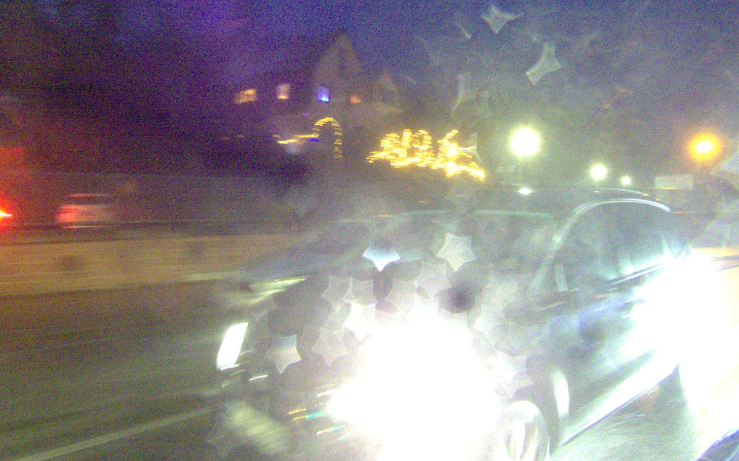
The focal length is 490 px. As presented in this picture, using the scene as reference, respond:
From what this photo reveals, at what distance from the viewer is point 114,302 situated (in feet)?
28.6

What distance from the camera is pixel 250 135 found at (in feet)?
87.5

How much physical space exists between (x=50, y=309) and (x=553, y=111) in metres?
77.4

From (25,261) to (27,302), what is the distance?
2.24 ft

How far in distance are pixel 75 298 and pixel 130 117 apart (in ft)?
71.2

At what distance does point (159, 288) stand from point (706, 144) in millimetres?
27428

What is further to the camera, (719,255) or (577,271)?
(719,255)

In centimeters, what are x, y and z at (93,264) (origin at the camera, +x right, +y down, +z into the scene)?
(-500, 59, 849)

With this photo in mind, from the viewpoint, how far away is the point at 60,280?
812cm

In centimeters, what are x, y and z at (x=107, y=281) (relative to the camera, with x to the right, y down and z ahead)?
(-482, 92, 865)

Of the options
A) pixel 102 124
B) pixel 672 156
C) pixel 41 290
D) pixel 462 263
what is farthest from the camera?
pixel 672 156

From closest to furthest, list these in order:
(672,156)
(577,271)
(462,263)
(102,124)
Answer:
(577,271) → (462,263) → (102,124) → (672,156)

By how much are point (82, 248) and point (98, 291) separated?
0.81 m

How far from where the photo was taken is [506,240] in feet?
17.7

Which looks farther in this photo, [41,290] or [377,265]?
[41,290]

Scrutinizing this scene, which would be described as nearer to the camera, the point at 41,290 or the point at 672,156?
the point at 41,290

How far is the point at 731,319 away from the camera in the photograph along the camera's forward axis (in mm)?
7692

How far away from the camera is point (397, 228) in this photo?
4.02 m

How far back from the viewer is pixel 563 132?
73.6 meters

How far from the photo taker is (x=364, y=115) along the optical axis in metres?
31.6

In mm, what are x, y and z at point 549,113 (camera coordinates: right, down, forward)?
(26448, -16838, 75124)

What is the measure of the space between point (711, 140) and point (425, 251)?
27.2m

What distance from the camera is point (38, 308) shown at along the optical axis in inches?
307
